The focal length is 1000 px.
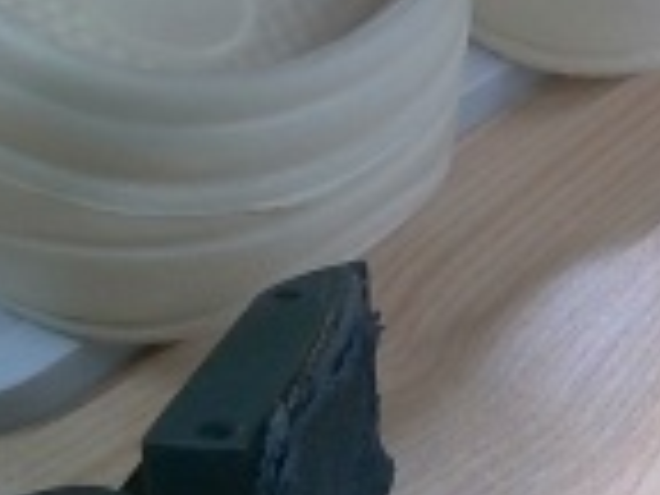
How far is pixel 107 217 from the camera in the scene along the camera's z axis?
0.130 m

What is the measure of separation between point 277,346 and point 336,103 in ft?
0.152

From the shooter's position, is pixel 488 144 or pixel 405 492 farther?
pixel 488 144

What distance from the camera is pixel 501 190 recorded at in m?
0.195

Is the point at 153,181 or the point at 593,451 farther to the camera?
the point at 593,451

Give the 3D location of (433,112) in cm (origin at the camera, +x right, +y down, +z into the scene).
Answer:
(1.5, -1.9, 14.2)

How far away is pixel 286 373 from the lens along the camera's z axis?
0.272 feet

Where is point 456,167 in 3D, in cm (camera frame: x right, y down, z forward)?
(2.5, -1.6, 19.7)

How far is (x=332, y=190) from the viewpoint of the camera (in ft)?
0.440

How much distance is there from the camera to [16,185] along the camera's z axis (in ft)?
0.430

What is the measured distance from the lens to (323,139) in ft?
0.419

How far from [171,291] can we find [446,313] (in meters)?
0.056

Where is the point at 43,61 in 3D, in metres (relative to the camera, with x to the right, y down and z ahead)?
(-0.030, -0.020, 0.121)

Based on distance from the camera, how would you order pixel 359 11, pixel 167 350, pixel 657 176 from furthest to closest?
pixel 657 176 → pixel 167 350 → pixel 359 11

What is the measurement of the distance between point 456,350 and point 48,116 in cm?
8.1

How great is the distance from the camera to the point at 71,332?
156 mm

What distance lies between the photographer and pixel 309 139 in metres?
0.127

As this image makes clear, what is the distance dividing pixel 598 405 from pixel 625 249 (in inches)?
1.38

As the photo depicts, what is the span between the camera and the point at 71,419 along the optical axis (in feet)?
0.542

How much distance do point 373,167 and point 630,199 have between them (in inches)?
3.14

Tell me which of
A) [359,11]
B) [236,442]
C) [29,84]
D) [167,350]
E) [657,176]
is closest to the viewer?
[236,442]

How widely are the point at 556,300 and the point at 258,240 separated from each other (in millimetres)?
69

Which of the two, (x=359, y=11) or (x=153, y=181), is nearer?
(x=153, y=181)
